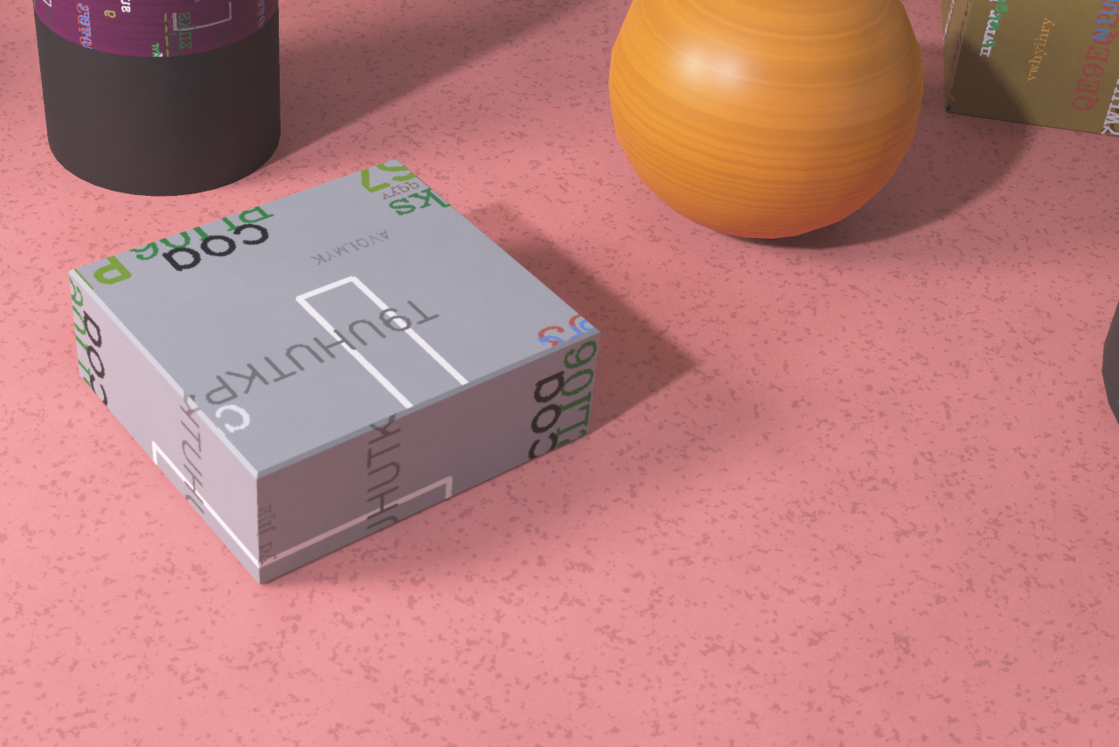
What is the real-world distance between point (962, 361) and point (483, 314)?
0.123 metres

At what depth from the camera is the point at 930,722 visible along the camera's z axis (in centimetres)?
36.1

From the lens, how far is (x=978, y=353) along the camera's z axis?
0.451m

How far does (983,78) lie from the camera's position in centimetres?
52.6

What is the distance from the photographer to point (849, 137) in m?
0.438

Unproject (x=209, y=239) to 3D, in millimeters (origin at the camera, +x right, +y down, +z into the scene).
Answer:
(-76, -29, 410)

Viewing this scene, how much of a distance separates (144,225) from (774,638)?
0.628 feet

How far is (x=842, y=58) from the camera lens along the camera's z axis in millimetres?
433

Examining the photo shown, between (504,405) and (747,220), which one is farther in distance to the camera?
(747,220)

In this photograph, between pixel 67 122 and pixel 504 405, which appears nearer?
pixel 504 405

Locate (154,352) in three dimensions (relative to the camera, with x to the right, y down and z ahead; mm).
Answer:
(-82, -4, 380)

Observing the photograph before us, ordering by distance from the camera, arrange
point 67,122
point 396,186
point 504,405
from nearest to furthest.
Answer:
point 504,405 → point 396,186 → point 67,122

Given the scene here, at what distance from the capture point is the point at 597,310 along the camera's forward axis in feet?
1.482

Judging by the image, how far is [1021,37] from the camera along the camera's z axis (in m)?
0.516

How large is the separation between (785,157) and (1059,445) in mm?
90

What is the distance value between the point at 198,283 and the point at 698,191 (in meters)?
0.124

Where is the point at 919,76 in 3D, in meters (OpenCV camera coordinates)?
(0.087, -0.071, 0.454)

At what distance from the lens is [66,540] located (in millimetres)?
379

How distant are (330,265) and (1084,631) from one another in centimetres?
17.5

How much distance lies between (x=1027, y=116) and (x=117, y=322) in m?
0.272

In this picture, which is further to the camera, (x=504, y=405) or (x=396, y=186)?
(x=396, y=186)

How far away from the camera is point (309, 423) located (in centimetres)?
36.7

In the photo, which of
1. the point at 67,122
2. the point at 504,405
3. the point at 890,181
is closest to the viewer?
the point at 504,405
